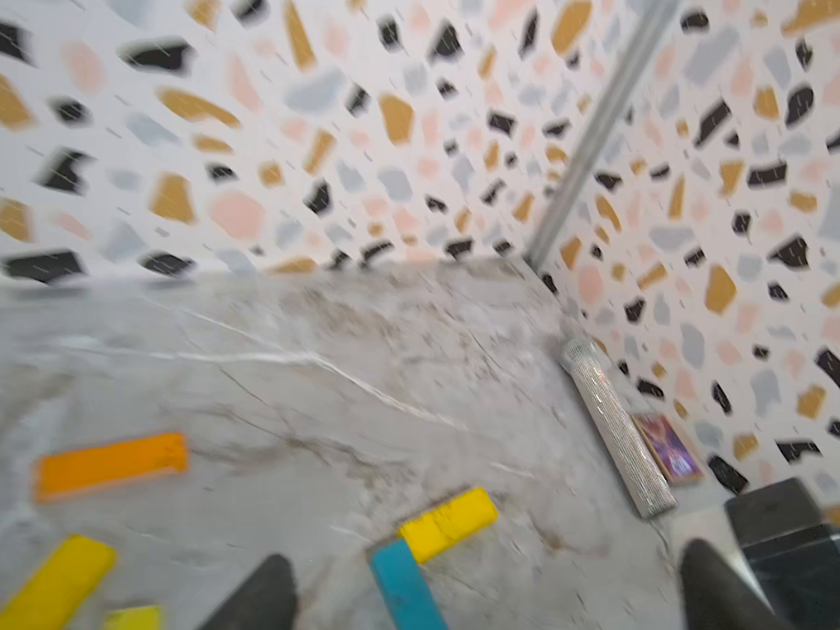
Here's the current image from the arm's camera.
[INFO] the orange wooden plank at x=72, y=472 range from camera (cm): 32.0
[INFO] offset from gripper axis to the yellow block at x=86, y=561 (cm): 23.9 left / 17.1 down
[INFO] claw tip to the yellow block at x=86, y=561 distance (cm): 32.1
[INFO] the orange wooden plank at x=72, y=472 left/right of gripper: left
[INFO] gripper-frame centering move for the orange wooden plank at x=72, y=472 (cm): 27.4 left / 14.8 down
